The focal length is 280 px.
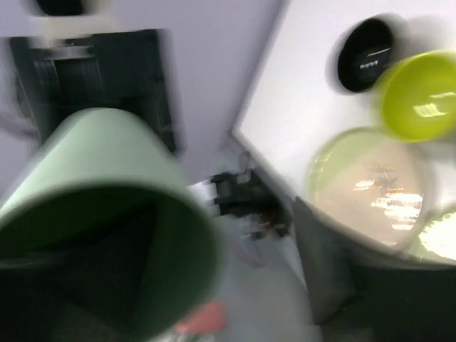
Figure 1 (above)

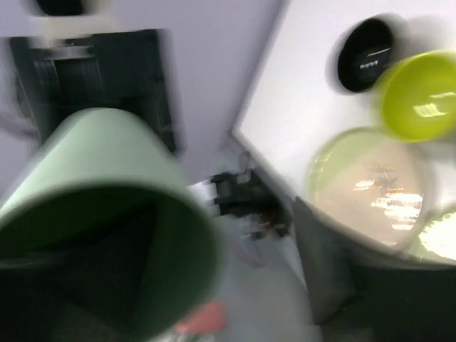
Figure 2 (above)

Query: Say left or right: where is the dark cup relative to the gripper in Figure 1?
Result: Right.
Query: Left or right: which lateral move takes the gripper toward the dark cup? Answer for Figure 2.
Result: Right.
